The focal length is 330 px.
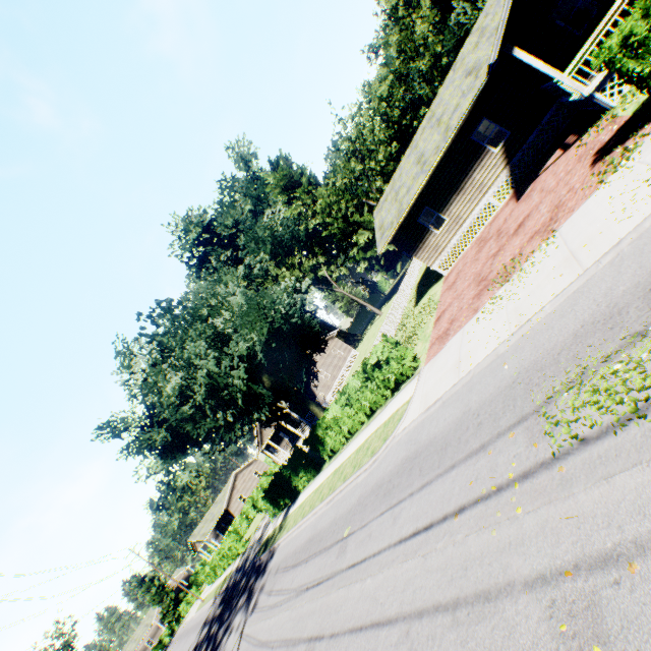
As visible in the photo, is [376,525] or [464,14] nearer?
[376,525]

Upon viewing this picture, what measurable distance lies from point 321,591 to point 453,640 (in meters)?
6.70

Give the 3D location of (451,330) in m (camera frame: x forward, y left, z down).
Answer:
(13.47, -5.20, 0.19)

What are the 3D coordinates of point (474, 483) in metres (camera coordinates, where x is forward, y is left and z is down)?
(6.32, -2.90, 3.07)

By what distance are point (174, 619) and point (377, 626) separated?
250 ft

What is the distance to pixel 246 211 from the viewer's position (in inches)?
2302

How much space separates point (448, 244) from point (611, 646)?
19711mm

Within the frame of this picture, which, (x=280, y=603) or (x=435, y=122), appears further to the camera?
(x=435, y=122)

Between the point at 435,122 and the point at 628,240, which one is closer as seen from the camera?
the point at 628,240

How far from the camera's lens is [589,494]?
4137 mm

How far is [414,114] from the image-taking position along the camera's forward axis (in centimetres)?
5166

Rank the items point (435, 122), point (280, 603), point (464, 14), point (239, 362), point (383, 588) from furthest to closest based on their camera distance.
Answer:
point (464, 14), point (435, 122), point (239, 362), point (280, 603), point (383, 588)

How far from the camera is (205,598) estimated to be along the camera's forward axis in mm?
41938

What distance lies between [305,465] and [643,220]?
2086 cm

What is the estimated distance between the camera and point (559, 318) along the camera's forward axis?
22.6ft

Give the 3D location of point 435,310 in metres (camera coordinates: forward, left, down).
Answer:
(18.09, -6.13, -0.82)

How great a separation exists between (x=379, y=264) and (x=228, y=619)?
39.2 meters

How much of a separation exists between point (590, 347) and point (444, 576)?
4689 millimetres

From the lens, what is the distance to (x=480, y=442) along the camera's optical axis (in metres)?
6.92

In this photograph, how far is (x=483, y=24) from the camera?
17.4m

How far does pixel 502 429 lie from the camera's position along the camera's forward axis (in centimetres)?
649

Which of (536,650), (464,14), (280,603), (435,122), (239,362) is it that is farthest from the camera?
(464,14)

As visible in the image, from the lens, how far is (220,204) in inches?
2345
